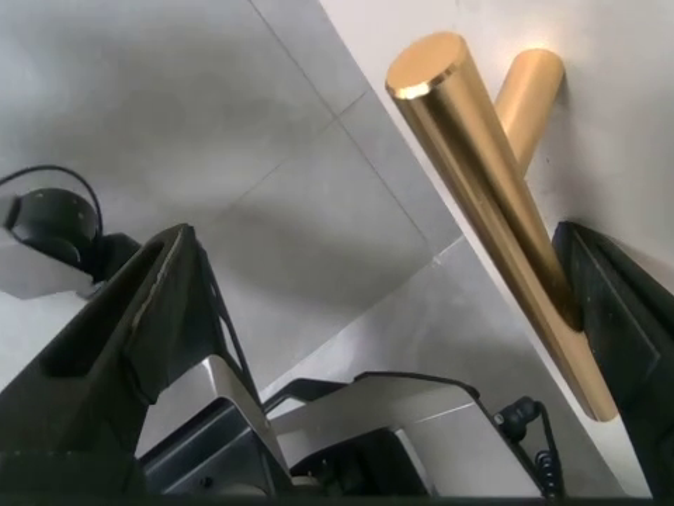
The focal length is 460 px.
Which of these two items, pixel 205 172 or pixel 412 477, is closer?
pixel 412 477

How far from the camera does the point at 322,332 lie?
98.0 cm

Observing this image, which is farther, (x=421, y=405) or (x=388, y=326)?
(x=388, y=326)

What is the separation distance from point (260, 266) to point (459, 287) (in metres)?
0.364

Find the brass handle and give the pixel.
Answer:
(497, 211)

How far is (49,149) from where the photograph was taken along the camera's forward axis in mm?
589

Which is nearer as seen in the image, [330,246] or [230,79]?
[230,79]

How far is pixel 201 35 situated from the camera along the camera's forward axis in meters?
0.541

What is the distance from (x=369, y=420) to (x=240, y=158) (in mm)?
400

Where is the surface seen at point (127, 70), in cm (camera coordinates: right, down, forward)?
(-25.2, -21.9, 54.9)

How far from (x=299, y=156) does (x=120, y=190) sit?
0.261 meters

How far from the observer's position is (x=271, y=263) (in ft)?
2.675

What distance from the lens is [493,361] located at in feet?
2.419

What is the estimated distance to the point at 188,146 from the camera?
63.4cm

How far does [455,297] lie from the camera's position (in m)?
0.837

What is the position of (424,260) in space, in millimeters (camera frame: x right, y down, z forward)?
(176, 15, 918)

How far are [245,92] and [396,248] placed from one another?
41.6 centimetres

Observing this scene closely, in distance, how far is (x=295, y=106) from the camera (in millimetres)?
633
